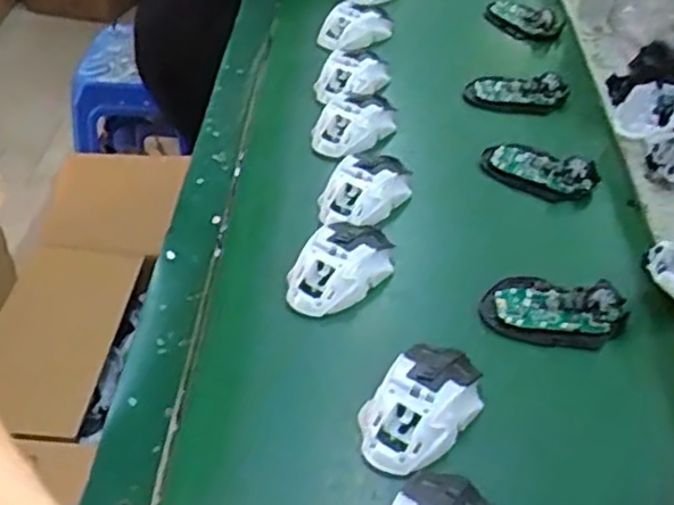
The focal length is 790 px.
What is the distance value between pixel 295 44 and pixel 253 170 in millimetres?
265

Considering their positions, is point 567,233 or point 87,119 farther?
point 87,119

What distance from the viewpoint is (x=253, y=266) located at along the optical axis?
701 mm

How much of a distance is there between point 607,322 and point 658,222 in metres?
0.16

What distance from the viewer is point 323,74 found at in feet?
3.00

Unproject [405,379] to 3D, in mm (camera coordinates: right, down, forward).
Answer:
(49, 91, 568)

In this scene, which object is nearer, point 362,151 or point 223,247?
point 223,247

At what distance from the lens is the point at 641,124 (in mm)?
842

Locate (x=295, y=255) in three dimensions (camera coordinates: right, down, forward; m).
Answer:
(-0.037, 0.003, 0.696)

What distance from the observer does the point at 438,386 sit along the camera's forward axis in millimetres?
565

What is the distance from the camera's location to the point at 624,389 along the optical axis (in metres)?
0.62

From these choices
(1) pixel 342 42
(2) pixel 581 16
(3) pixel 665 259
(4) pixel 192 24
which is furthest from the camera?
(4) pixel 192 24

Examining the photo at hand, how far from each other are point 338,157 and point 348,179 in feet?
0.27

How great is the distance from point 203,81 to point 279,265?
31.59 inches

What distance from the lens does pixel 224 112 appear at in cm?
89.7

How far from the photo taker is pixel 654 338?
653 mm

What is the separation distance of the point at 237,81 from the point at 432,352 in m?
0.47

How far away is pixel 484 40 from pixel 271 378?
58.7 centimetres

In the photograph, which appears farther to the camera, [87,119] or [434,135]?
[87,119]

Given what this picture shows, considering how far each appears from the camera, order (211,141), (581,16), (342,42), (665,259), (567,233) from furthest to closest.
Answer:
1. (581,16)
2. (342,42)
3. (211,141)
4. (567,233)
5. (665,259)

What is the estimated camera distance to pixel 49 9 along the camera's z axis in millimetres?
2299

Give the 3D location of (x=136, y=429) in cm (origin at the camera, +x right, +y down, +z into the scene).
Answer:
(-14.7, 13.0, 57.2)

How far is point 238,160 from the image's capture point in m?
0.82
